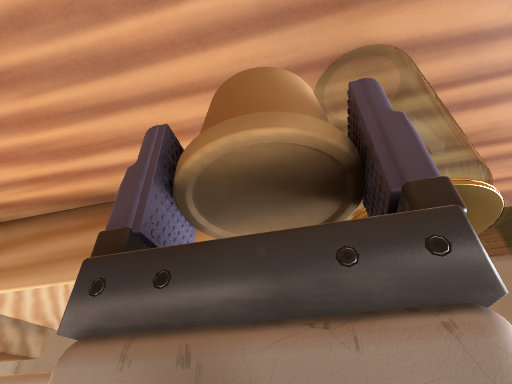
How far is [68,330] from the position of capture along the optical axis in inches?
2.65

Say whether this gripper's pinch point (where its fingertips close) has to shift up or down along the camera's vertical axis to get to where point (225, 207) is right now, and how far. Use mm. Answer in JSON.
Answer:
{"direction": "down", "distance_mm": 31}

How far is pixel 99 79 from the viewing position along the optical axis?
0.275m

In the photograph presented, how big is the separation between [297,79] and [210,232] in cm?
7.7

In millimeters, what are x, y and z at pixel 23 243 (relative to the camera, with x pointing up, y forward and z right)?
(-74, 417, -335)

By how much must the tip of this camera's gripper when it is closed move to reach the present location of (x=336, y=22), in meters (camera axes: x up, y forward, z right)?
(0.117, 0.111, 0.064)

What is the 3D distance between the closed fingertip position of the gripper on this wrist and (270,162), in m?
0.034

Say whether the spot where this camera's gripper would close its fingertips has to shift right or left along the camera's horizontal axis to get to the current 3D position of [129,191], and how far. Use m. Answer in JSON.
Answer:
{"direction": "left", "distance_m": 0.047}

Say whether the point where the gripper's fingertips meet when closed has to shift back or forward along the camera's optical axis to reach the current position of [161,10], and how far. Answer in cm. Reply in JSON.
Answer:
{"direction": "forward", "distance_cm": 10.1}

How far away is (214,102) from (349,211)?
7.3 centimetres

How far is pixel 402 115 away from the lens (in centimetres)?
9.0

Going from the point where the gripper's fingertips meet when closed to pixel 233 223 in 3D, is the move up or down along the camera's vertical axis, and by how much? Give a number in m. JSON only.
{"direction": "down", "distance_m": 0.038}

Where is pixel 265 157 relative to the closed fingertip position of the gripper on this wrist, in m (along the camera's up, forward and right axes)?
(-0.013, -0.033, 0.000)

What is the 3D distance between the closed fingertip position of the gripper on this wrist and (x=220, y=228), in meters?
0.045

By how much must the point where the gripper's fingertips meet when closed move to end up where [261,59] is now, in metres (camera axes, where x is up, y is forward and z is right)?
(0.097, 0.135, 0.002)

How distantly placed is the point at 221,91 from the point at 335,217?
0.073 m

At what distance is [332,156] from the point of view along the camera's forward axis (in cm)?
9.4

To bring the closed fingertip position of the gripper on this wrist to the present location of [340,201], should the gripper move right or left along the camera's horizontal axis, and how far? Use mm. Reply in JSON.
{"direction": "right", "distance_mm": 31}

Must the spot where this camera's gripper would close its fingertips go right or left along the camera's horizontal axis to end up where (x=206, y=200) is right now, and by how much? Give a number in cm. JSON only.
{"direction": "left", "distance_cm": 2.3}

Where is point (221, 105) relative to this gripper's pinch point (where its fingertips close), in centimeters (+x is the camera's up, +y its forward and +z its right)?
(1.0, -1.6, -1.7)
